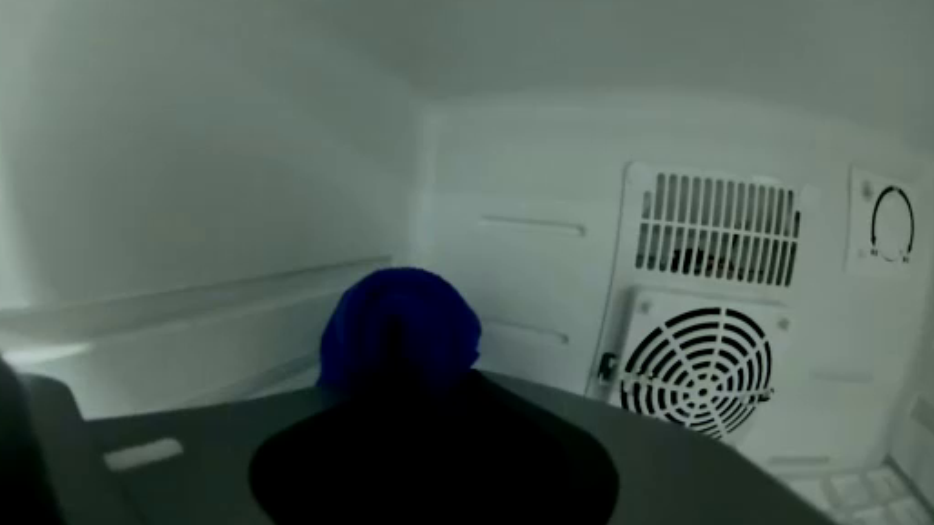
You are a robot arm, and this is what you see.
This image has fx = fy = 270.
Operator: At which pixel can you see a bunched blue cloth, and how far away, in centimeters? If something is missing from the image, reply "not visible".
Robot: <395, 318>, 9.8 centimeters
